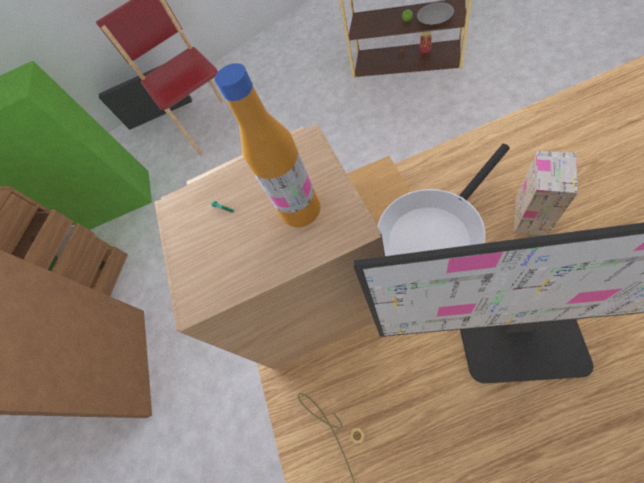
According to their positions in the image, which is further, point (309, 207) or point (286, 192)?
point (309, 207)

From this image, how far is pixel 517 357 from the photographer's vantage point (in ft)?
2.250

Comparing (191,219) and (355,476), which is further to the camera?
(355,476)

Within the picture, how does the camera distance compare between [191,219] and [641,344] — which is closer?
[191,219]

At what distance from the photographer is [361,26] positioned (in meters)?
2.354

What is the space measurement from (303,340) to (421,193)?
455mm

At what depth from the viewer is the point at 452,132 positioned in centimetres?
215.3

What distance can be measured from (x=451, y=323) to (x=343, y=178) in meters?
0.298

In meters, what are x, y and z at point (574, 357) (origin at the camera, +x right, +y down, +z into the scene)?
(0.478, 0.219, 0.664)

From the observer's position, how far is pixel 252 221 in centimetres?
52.7

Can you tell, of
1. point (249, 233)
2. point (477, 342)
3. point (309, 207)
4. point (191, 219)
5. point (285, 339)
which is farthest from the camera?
point (477, 342)

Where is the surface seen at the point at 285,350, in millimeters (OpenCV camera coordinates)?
(-74, 221, 710)

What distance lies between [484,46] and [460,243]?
2.244 metres

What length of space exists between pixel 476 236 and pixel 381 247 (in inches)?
16.00

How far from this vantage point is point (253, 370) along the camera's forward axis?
69.39 inches

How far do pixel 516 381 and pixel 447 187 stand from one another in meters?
0.469

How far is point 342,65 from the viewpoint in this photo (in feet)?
8.758

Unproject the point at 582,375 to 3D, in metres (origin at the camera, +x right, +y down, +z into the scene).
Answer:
(0.481, 0.248, 0.648)

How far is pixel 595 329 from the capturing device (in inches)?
26.99

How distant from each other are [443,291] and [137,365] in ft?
6.117

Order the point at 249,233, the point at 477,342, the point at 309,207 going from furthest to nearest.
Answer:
the point at 477,342 > the point at 249,233 > the point at 309,207

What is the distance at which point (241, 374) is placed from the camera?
5.801 feet

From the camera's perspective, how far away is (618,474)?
0.584 metres
